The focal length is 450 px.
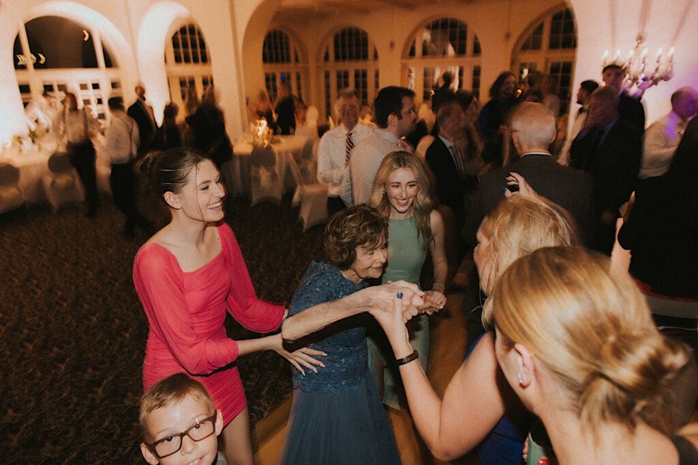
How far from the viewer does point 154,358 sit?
65.4 inches

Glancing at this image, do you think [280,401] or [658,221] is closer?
[658,221]

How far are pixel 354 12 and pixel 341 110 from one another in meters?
10.4

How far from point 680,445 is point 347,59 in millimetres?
14588

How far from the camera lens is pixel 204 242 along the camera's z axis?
5.66 feet

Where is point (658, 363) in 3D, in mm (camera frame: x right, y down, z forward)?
(486, 206, 713)

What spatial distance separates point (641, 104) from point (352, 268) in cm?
342

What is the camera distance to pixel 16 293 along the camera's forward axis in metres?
4.37

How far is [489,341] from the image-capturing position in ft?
3.69

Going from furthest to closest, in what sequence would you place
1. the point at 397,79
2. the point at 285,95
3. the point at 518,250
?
the point at 397,79, the point at 285,95, the point at 518,250

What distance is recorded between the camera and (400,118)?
317 centimetres

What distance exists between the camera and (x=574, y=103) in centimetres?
610

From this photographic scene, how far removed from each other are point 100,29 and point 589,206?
11.7m

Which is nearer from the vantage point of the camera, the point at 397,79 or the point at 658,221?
the point at 658,221

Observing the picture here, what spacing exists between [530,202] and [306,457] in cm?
118

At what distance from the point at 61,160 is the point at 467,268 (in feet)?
20.1

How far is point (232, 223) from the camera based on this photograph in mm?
6105

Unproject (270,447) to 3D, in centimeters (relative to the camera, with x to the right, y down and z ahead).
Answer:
(-43, 119, 251)

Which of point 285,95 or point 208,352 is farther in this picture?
point 285,95

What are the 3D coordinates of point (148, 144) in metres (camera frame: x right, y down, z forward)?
(-2.85, -1.26, 6.48)

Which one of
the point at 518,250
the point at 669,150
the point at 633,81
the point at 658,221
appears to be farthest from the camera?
the point at 633,81

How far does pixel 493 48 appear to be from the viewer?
1126 centimetres

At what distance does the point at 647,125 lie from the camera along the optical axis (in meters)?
5.67
